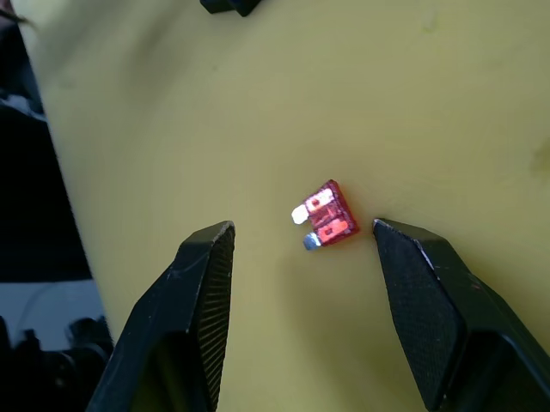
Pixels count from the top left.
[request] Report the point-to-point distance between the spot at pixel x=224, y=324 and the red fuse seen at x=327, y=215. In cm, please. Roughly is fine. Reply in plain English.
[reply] From the spot at pixel x=224, y=324 to the red fuse seen at x=327, y=215 it is 4 centimetres.
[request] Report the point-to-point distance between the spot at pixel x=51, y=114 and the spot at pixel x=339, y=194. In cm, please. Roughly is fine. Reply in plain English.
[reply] From the spot at pixel x=51, y=114 to the spot at pixel x=339, y=194 it is 27 centimetres.
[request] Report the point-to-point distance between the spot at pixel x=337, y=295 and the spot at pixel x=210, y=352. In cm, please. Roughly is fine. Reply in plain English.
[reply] From the spot at pixel x=337, y=295 to the spot at pixel x=210, y=352 it is 5 centimetres.
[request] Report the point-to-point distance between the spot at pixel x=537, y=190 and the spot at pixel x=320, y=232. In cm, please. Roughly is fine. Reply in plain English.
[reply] From the spot at pixel x=537, y=190 to the spot at pixel x=320, y=232 it is 6 centimetres.
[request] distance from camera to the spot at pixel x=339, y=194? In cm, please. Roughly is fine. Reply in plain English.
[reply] Relative to the camera, the spot at pixel x=339, y=194 sits at a depth of 10 centimetres.
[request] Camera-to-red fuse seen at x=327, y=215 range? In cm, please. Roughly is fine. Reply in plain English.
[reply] The red fuse seen at x=327, y=215 has a depth from the camera of 10 centimetres.
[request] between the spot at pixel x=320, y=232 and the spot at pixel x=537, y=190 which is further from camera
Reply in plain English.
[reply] Out of the spot at pixel x=320, y=232 and the spot at pixel x=537, y=190, the one further from the camera is the spot at pixel x=320, y=232.
